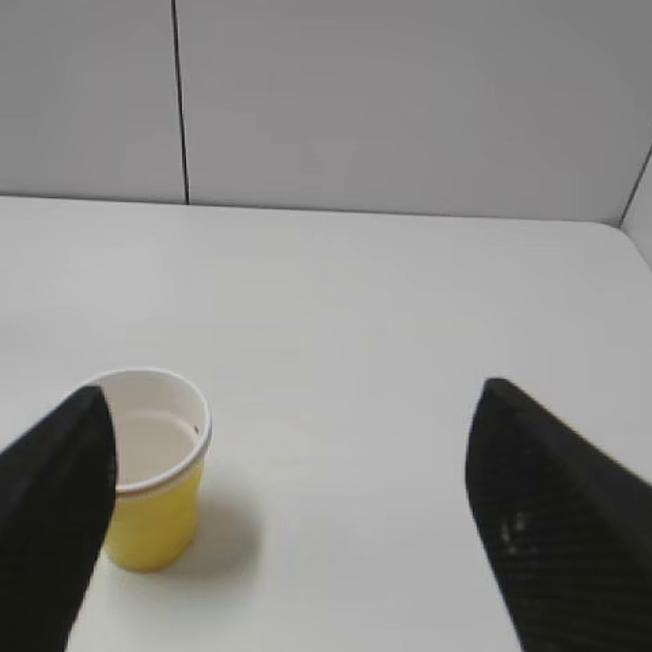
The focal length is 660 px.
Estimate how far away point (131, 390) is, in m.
0.320
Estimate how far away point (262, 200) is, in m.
0.592
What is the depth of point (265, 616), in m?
0.310
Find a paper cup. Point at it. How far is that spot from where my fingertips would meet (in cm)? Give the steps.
Where the fingertips would meet: at (296, 440), depth ≈ 12.1 cm
Paper cup: at (159, 413), depth ≈ 32.7 cm
Forward = object depth - fingertip depth = 32.7 - 12.1 = 20.6 cm
Right of the fingertips ≈ -6.9 cm
Down from the fingertips ≈ 3.0 cm
Straight-line distance = √(forward² + right² + down²) = √(20.6² + (-6.9)² + 3.0²) = 21.9 cm
